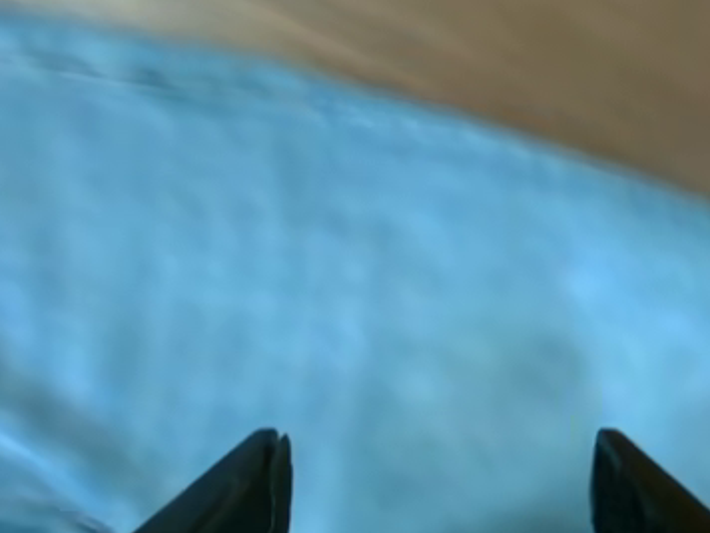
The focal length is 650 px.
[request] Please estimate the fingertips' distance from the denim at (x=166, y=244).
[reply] It's 20.8 cm.
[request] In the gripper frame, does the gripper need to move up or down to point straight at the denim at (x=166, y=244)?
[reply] You'd move down.
